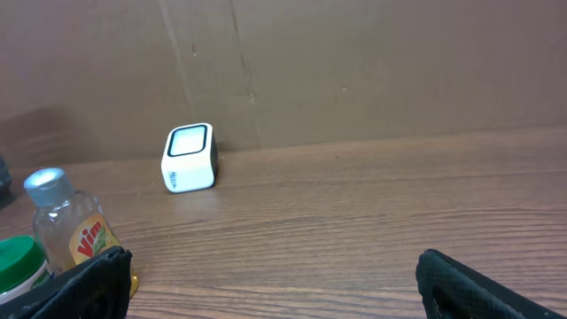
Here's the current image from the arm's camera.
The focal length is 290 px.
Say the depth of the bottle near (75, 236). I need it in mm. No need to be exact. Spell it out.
Two hundred sixty-nine millimetres

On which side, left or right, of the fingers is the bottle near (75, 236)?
Left

